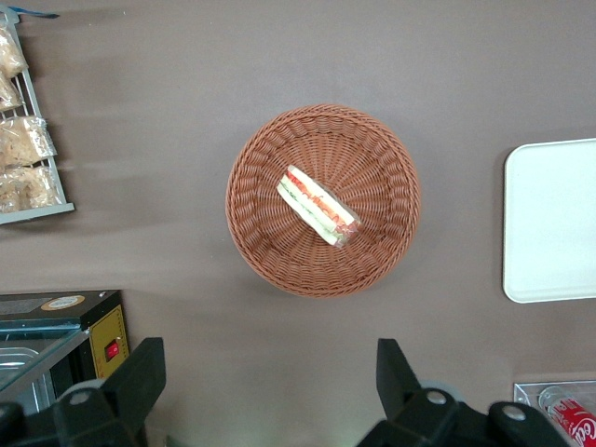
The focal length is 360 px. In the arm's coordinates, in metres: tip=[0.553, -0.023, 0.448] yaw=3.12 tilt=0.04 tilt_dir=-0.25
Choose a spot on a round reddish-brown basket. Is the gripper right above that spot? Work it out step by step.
Round reddish-brown basket: at (251, 233)
Spot straight below the gripper: (302, 219)
Gap right in the image ≈ -0.083 m
Gap up in the image ≈ -0.021 m
Image right, in the arm's axes = (cos(yaw), sin(yaw)) = (cos(3.12), sin(3.12)) = (-1.000, 0.022)
Image up, in the arm's axes = (-sin(yaw), cos(yaw)) = (-0.022, -1.000)
Move = gap right * image right + gap up * image up = -0.083 * (-1.000, 0.022) + (-0.021) * (-0.022, -1.000) = (0.083, 0.019) m
Goal = tip + move = (0.553, -0.023) + (0.083, 0.019) = (0.636, -0.004) m
Length of the move = sqrt(0.083^2 + 0.019^2) = 0.085 m
Lined up (within 0.02 m)? 0.085 >= 0.02, so no
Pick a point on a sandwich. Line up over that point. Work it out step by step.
Sandwich: at (317, 208)
Spot straight below the gripper: (302, 219)
Gap right in the image ≈ 0.022 m
Gap up in the image ≈ 0.025 m
Image right, in the arm's axes = (cos(yaw), sin(yaw)) = (cos(3.12), sin(3.12)) = (-1.000, 0.022)
Image up, in the arm's axes = (-sin(yaw), cos(yaw)) = (-0.022, -1.000)
Move = gap right * image right + gap up * image up = 0.022 * (-1.000, 0.022) + 0.025 * (-0.022, -1.000) = (-0.023, -0.025) m
Goal = tip + move = (0.553, -0.023) + (-0.023, -0.025) = (0.530, -0.048) m
Length of the move = sqrt((-0.023)^2 + (-0.025)^2) = 0.034 m
Lined up already (within 0.02 m)? 0.034 >= 0.02, so no
